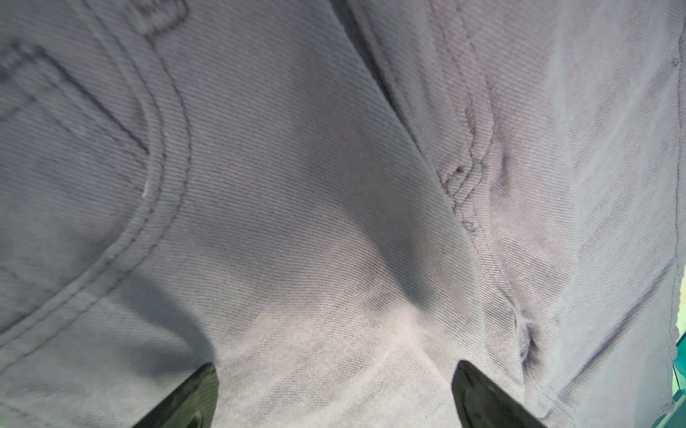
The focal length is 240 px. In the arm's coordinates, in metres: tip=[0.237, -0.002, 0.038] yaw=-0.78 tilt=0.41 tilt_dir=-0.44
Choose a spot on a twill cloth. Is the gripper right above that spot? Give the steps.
Twill cloth: pixel (297, 185)
Spot straight below the gripper: (319, 321)
Gap right in the picture ≈ -0.007 m
Gap up in the picture ≈ 0.062 m
Picture right, in the arm's axes = (cos(yaw), sin(yaw)) = (cos(-0.78), sin(-0.78)) = (0.711, -0.703)
Picture up, in the arm's axes = (-sin(yaw), cos(yaw)) = (0.703, 0.711)
Move = gap right × picture right + gap up × picture up = -0.007 × (0.711, -0.703) + 0.062 × (0.703, 0.711) = (0.039, 0.049) m
New position = tip + move = (0.237, -0.002) + (0.039, 0.049) = (0.276, 0.047) m
Length of the move = √(0.039² + 0.049²) = 0.063 m
Lined up (within 0.02 m)? 0.063 ≥ 0.02, so no
